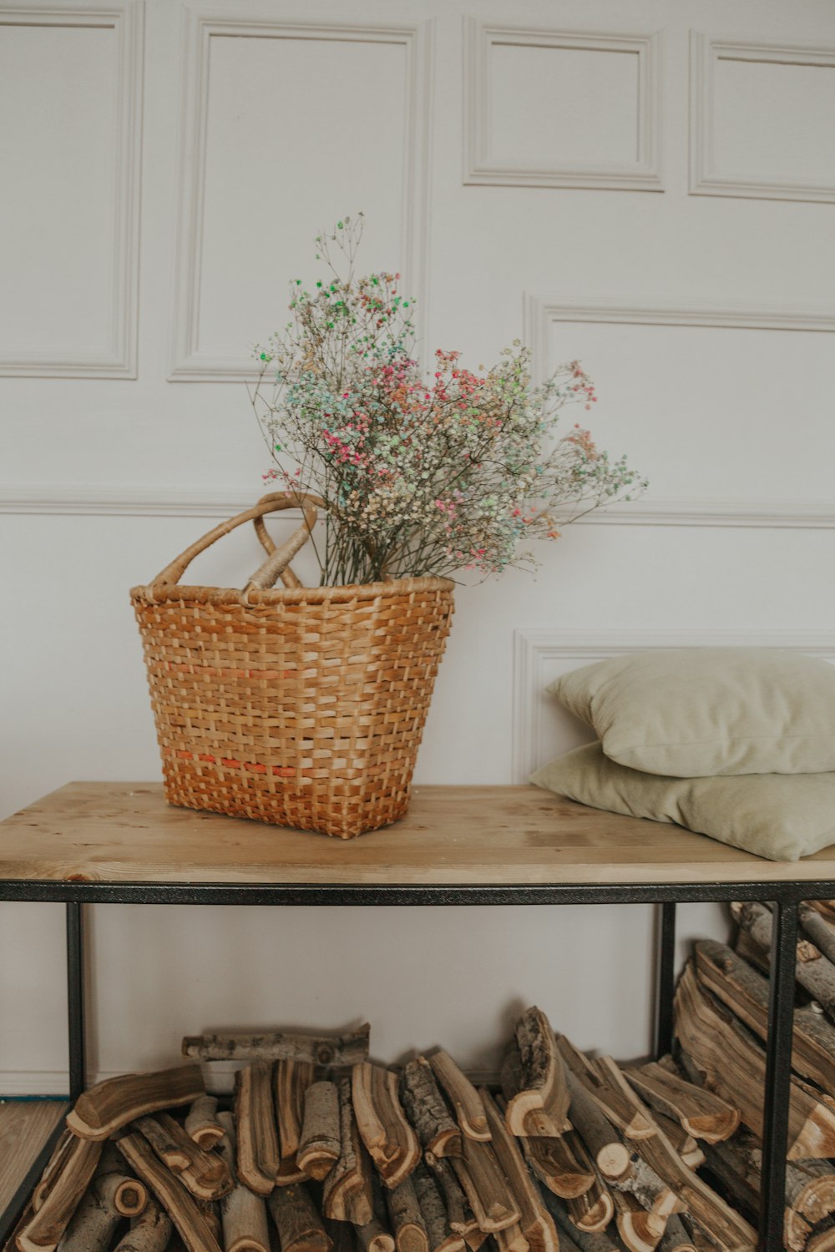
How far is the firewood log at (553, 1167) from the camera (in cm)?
123.3
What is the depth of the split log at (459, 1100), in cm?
136.8
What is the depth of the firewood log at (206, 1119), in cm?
133.0
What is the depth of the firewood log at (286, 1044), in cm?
151.9
